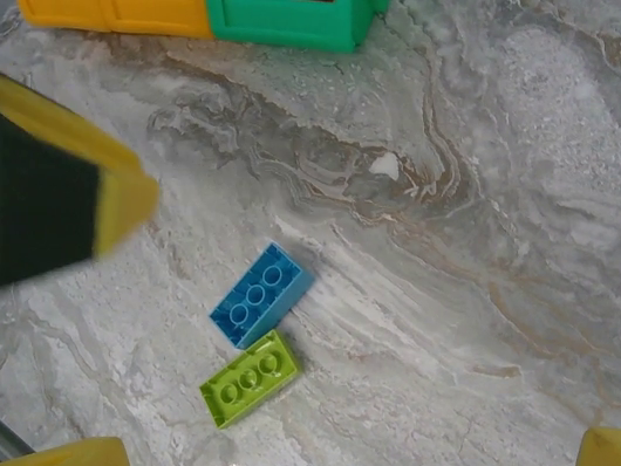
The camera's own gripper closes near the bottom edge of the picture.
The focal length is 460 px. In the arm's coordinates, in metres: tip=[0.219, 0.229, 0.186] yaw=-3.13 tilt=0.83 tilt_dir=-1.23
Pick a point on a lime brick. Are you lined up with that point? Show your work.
Lime brick: at (250, 377)
Where the gripper would land, going straight down: (459, 442)
Error right in the picture ≈ -0.126 m
Error up in the picture ≈ 0.039 m
Picture right, in the arm's axes = (cos(yaw), sin(yaw)) = (cos(-3.13), sin(-3.13)) = (-1.000, -0.012)
Picture up, in the arm's axes = (-sin(yaw), cos(yaw)) = (0.012, -1.000)
Move = error right × picture right + error up × picture up = -0.126 × (-1.000, -0.012) + 0.039 × (0.012, -1.000) = (0.126, -0.037) m
Goal = tip + move = (0.219, 0.229) + (0.126, -0.037) = (0.345, 0.192) m
Length of the move = √(0.126² + (-0.037)²) = 0.131 m
Lined up (within 0.02 m)? 0.131 ≥ 0.02, so no
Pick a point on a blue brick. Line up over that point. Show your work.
Blue brick: at (261, 295)
Where the gripper would land, going straight down: (459, 442)
Error right in the picture ≈ -0.116 m
Error up in the picture ≈ 0.091 m
Picture right, in the arm's axes = (cos(yaw), sin(yaw)) = (cos(-3.13), sin(-3.13)) = (-1.000, -0.012)
Picture up, in the arm's axes = (-sin(yaw), cos(yaw)) = (0.012, -1.000)
Move = error right × picture right + error up × picture up = -0.116 × (-1.000, -0.012) + 0.091 × (0.012, -1.000) = (0.117, -0.090) m
Goal = tip + move = (0.219, 0.229) + (0.117, -0.090) = (0.336, 0.139) m
Length of the move = √(0.117² + (-0.090)²) = 0.148 m
Lined up before the move (within 0.02 m)? 0.148 ≥ 0.02, so no
